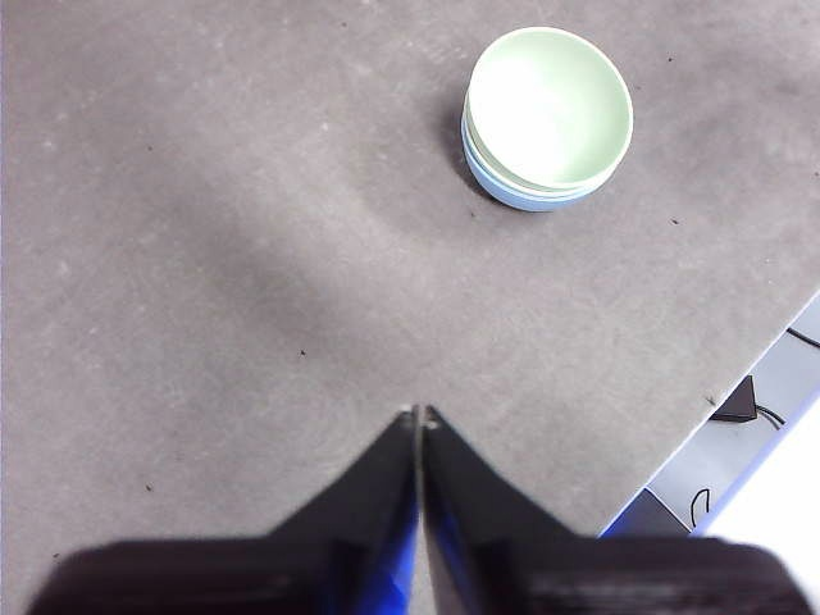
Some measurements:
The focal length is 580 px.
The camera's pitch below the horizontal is 69 degrees.
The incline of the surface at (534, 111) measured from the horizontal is 35 degrees.
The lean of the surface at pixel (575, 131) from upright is 28 degrees.
